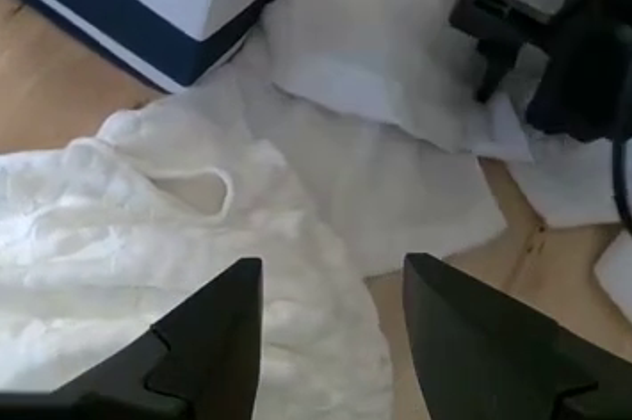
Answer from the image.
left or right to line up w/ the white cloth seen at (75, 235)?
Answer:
Left
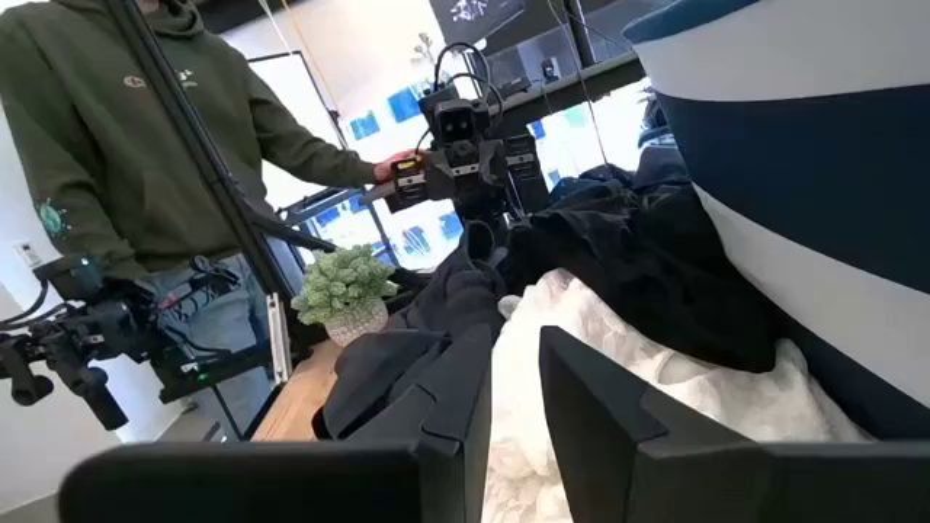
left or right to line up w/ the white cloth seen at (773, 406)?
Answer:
Right
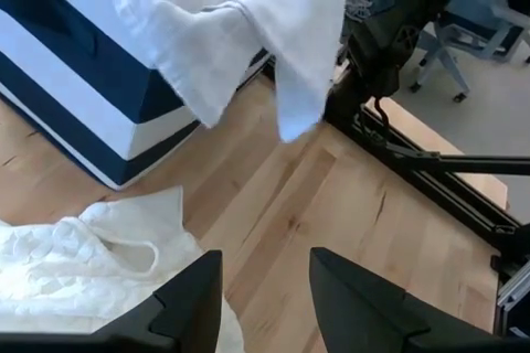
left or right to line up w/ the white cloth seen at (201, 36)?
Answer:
Left
